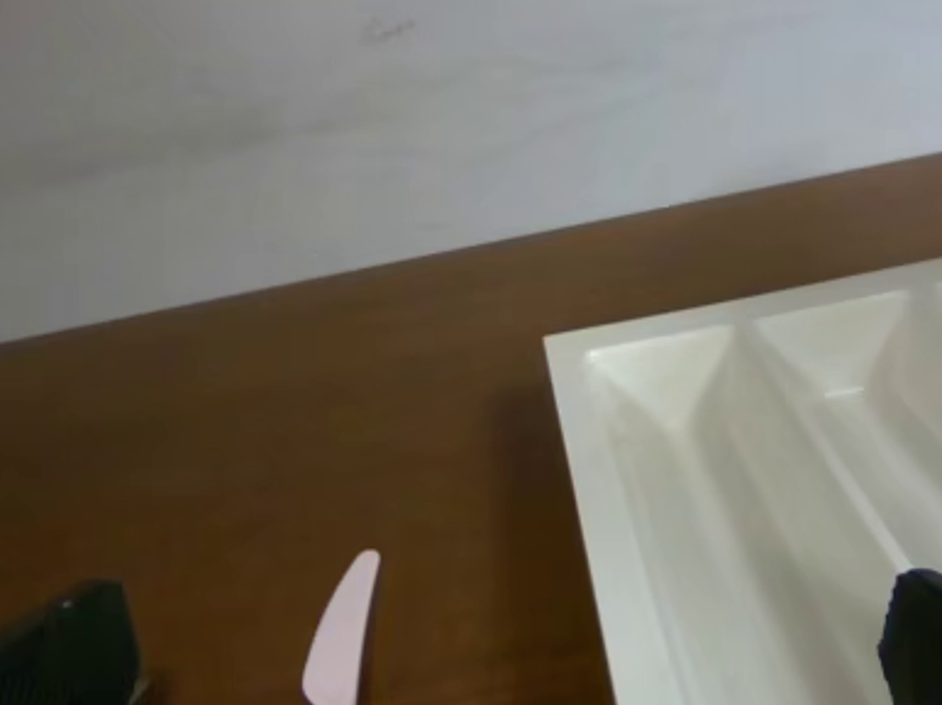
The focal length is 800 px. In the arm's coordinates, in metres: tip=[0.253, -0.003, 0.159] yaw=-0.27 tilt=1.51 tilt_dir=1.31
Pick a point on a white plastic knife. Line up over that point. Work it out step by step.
White plastic knife: at (330, 679)
Going straight down, the gripper lands: below the image
Gap right in the image: about -0.101 m
Gap up in the image: about 0.129 m
Image right, in the arm's axes = (cos(yaw), sin(yaw)) = (cos(-0.27), sin(-0.27)) = (0.964, -0.267)
Image up, in the arm's axes = (-sin(yaw), cos(yaw)) = (0.267, 0.964)
Move = gap right * image right + gap up * image up = -0.101 * (0.964, -0.267) + 0.129 * (0.267, 0.964) = (-0.063, 0.151) m
New position = tip + move = (0.253, -0.003) + (-0.063, 0.151) = (0.190, 0.148) m
Length of the move = sqrt((-0.063)^2 + 0.151^2) = 0.164 m
Lined up before the move (within 0.02 m)? 0.164 >= 0.02, so no
